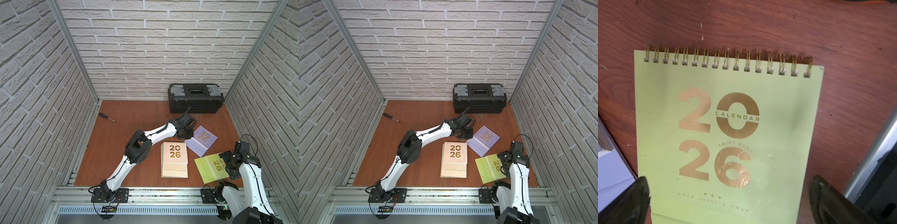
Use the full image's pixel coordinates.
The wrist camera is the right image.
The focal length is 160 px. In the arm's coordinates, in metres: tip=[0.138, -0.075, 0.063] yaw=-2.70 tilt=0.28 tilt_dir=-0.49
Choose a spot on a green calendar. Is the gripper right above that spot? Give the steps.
Green calendar: pixel (727, 126)
Where the gripper would land: (741, 145)
Error right in the picture ≈ -0.012 m
Error up in the picture ≈ 0.014 m
Picture right, in the arm's axes = (cos(yaw), sin(yaw)) = (cos(-2.70), sin(-2.70)) = (-0.904, -0.427)
Picture up, in the arm's axes = (-sin(yaw), cos(yaw)) = (0.427, -0.904)
Move = error right * picture right + error up * picture up = -0.012 * (-0.904, -0.427) + 0.014 * (0.427, -0.904) = (0.017, -0.008) m
Goal = tip + move = (0.138, -0.075) + (0.017, -0.008) = (0.155, -0.083) m
Distance to move = sqrt(0.017^2 + (-0.008)^2) = 0.019 m
Lined up (within 0.02 m)? 0.019 < 0.02, so yes
